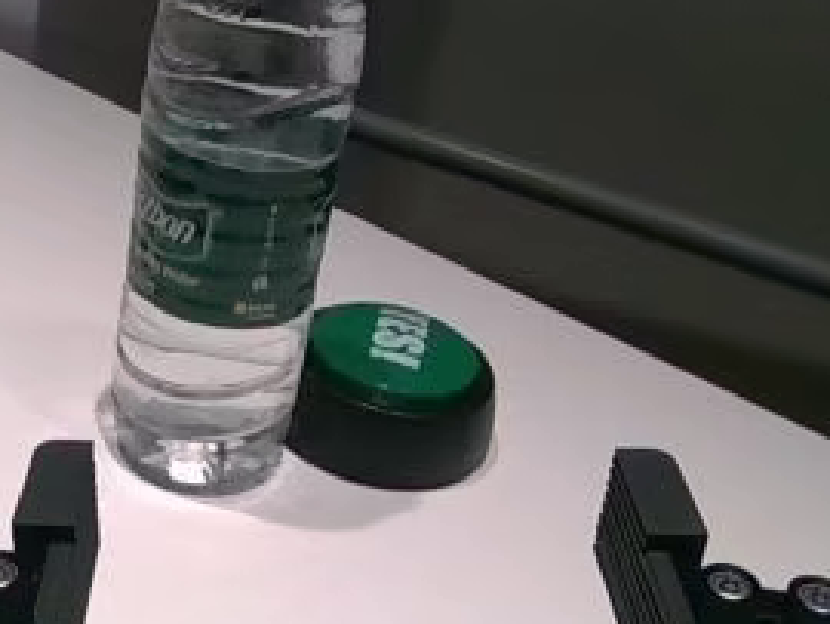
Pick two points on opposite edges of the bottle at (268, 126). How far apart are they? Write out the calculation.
True size ≈ 5.9 cm
Opposite edges: (144, 101), (343, 141)
Apparent size = √((343 - 144)² + (141 - 101)²) = 203 px
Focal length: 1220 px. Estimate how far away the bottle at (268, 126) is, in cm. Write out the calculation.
Depth = focal length · true size / apparent size = 1220 · 5.9 / 203 = 35.5 cm
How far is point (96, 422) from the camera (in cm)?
43.6
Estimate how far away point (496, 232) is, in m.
1.097
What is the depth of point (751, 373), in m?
1.036
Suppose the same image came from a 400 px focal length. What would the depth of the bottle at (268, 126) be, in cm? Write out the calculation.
Depth = focal length · true size / apparent size = 400 · 5.9 / 203 = 11.6 cm
